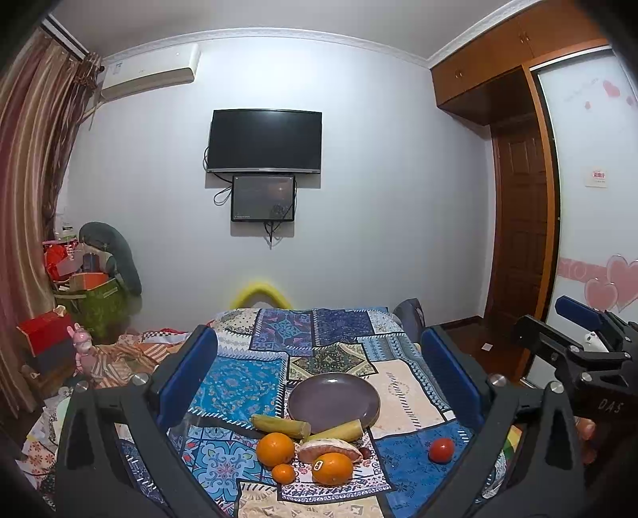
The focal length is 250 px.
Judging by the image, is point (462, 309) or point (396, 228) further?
point (462, 309)

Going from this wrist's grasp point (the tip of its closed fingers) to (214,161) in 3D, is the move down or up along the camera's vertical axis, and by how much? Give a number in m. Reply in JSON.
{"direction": "up", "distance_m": 0.625}

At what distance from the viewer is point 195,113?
1.305 meters

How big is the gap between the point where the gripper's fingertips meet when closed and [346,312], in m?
0.809

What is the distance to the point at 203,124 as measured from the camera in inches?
52.49

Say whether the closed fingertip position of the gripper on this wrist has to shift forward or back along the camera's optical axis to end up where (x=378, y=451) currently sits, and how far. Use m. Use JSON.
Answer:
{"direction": "forward", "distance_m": 0.189}

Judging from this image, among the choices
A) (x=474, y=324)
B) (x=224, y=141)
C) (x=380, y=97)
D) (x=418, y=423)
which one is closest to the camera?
(x=418, y=423)

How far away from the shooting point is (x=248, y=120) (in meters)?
1.338

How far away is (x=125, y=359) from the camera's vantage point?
26.38 inches

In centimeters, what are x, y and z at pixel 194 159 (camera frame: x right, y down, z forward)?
(-81.7, -63.1, 136.2)

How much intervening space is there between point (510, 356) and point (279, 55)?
2939 millimetres

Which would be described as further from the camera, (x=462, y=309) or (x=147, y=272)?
(x=462, y=309)

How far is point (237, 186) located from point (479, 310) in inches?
95.80

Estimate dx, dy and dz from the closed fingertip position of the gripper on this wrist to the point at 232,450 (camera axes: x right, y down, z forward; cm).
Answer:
(-15.0, 29.9, 17.2)

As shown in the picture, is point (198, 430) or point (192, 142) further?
point (192, 142)

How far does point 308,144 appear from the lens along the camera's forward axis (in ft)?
4.752

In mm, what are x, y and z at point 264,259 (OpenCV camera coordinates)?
(-360, 19, 1559)

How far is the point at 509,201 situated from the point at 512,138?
59.2 centimetres

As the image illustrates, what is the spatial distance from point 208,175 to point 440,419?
5.418 ft

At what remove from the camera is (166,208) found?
1.363 metres

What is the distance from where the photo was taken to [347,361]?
2.165 feet

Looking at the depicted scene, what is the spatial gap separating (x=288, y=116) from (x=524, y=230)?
205.0cm

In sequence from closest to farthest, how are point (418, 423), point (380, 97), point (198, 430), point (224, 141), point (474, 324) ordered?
1. point (198, 430)
2. point (418, 423)
3. point (224, 141)
4. point (380, 97)
5. point (474, 324)

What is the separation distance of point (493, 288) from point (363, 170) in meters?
1.646

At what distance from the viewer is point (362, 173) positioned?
5.294 feet

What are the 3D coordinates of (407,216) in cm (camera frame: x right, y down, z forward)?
(65.5, -30.3, 173.4)

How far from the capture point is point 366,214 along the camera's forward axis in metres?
1.663
